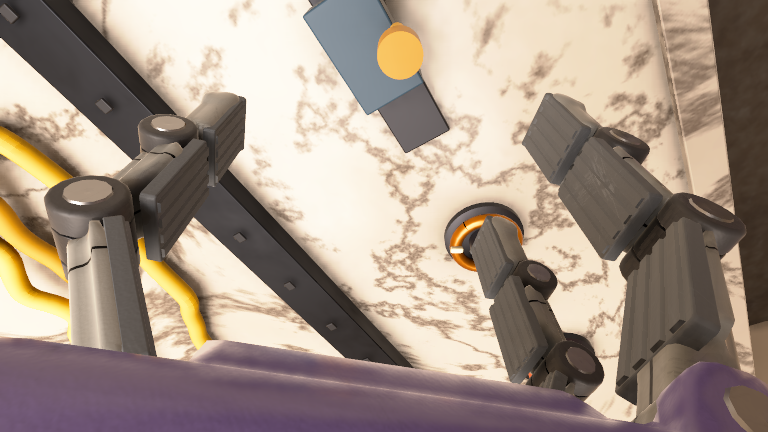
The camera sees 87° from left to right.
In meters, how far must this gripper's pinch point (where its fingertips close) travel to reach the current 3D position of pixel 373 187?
0.29

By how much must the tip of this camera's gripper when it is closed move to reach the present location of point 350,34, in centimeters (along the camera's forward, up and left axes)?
(16.0, 11.9, 2.4)

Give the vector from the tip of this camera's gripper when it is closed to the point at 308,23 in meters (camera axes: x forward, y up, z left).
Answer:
(0.156, 0.126, 0.054)

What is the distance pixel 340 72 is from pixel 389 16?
0.06 meters

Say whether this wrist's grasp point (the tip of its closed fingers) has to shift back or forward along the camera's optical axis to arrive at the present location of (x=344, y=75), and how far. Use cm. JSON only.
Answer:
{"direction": "forward", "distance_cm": 17.8}

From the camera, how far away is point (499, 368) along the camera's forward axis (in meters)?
0.63

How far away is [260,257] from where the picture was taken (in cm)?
45.8

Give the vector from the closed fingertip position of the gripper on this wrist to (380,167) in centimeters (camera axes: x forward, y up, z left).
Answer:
(27.7, 3.3, 0.2)

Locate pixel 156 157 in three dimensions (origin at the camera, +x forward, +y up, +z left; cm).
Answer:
(10.2, 1.5, 5.7)

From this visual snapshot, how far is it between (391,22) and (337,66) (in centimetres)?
5.3

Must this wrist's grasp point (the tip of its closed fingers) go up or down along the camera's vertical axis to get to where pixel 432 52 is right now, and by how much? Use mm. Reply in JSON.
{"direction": "up", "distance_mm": 126}

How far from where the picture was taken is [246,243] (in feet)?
1.47

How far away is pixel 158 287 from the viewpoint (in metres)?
0.53

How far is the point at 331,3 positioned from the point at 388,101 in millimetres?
84

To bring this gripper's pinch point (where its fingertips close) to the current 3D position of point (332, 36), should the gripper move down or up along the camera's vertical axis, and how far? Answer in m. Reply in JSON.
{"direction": "up", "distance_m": 0.118}

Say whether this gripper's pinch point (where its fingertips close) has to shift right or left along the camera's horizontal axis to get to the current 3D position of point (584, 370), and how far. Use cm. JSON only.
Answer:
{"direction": "right", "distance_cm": 5.8}

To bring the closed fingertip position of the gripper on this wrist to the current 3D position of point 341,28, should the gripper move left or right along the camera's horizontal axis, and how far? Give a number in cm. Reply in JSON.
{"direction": "left", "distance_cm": 3.0}

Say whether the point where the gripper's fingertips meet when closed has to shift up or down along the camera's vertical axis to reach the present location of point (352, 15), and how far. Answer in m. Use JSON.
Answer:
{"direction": "up", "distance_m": 0.130}

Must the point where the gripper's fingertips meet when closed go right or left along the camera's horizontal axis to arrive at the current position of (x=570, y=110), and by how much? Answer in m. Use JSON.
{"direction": "right", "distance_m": 0.060}

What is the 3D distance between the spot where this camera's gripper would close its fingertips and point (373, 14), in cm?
20.1
